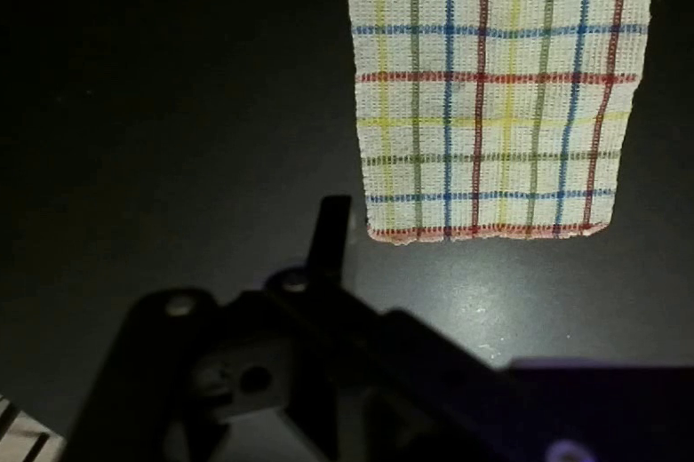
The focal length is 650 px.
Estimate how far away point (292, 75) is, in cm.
56.7
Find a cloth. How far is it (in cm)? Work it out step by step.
Location: (498, 69)
Endpoints: (356, 103), (631, 100)
Size in pixels = sqrt((631 - 356)**2 + (103 - 100)**2) = 275 px
Physical size ~ 24.7 cm
Distance = focal length * physical size / size in pixels = 650 * 24.7 / 275 = 58.4 cm
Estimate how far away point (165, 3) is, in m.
0.533
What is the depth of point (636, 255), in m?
0.679
